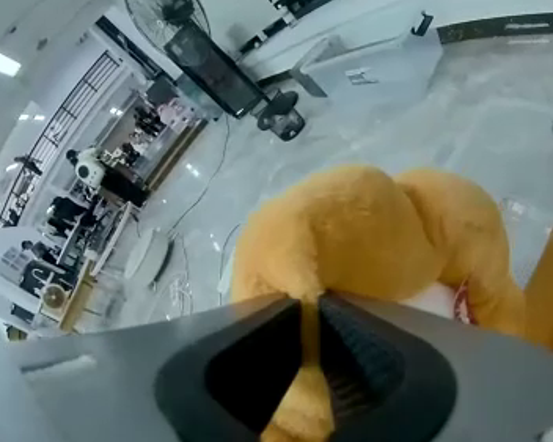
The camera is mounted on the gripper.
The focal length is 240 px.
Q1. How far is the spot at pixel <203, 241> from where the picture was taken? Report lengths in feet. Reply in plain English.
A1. 5.2 ft from the camera.

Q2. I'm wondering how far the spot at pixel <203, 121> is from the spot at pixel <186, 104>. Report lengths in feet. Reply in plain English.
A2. approx 1.3 ft

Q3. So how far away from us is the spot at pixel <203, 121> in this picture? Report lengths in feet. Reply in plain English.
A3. Maybe 12.2 ft.

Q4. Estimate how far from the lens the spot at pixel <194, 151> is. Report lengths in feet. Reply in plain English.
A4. It's roughly 10.5 ft from the lens.

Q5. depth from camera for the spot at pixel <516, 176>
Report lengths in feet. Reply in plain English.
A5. 1.4 ft from the camera.

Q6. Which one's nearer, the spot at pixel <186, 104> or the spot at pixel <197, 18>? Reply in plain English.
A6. The spot at pixel <197, 18> is the nearer one.

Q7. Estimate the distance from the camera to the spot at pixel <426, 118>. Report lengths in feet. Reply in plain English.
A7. About 2.4 ft.

